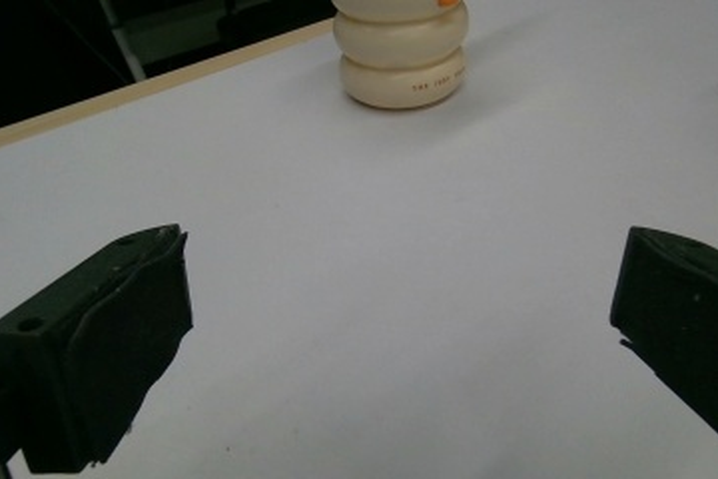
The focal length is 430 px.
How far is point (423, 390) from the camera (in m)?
0.174
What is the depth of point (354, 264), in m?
0.226
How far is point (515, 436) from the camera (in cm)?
15.9
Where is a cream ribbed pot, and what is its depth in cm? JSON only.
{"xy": [397, 34], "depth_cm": 29.5}
